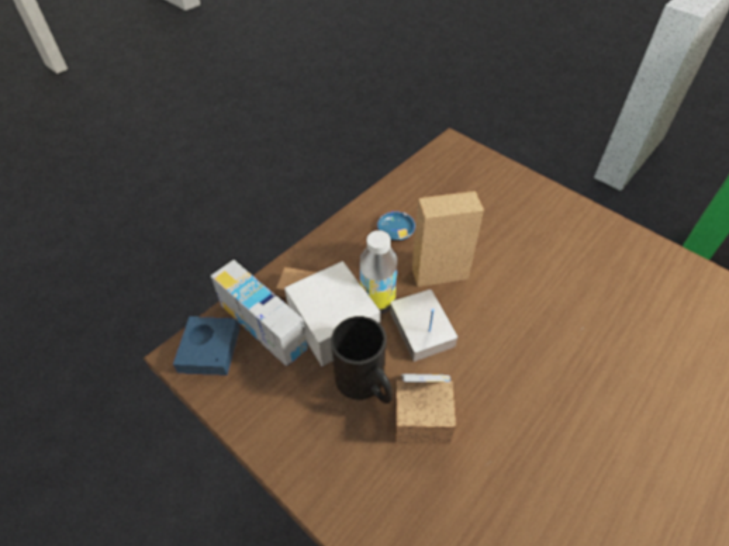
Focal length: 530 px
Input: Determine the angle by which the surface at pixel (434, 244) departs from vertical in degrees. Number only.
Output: 0
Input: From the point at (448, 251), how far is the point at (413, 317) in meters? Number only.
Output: 0.110
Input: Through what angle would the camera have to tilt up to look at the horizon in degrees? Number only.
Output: 52
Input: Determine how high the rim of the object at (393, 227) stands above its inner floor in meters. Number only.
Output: 0.008
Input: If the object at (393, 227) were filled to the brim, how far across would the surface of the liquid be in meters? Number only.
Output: 0.060
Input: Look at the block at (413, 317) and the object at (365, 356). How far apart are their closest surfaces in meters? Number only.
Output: 0.044
